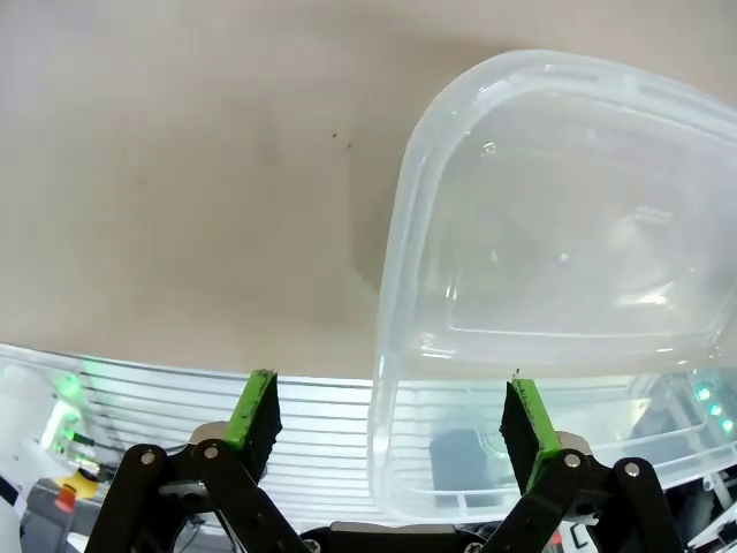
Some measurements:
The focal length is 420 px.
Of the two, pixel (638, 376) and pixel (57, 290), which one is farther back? pixel (638, 376)
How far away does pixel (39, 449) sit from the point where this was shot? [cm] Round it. 42 centimeters
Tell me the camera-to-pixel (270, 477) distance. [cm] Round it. 60 centimeters
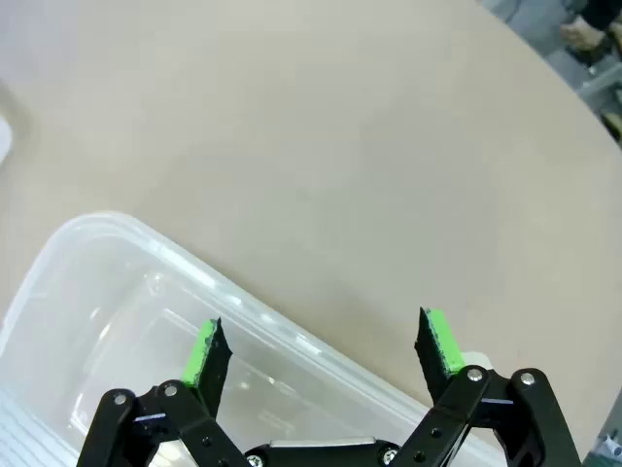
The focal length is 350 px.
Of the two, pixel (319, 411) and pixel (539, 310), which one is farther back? pixel (539, 310)
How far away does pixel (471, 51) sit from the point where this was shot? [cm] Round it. 30 centimeters
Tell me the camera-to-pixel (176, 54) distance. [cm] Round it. 25 centimeters
